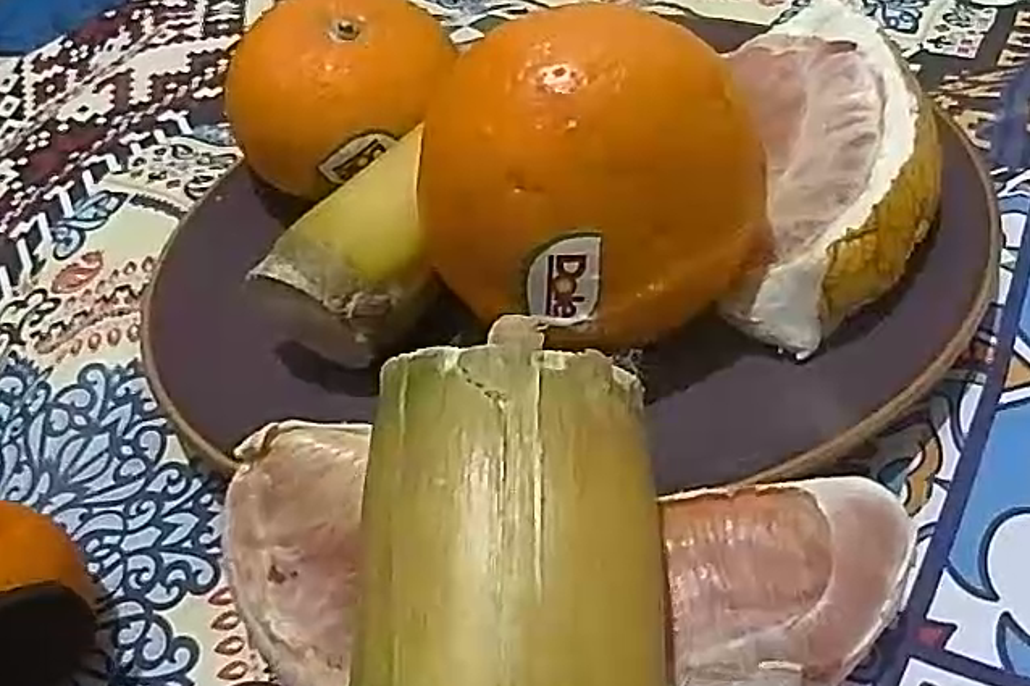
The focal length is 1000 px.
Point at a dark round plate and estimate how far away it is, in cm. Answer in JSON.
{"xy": [733, 410], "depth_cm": 17.9}
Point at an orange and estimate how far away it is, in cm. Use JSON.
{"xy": [590, 184], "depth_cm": 15.5}
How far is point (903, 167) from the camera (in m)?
0.174
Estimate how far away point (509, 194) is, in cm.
15.8
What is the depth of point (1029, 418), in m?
0.163
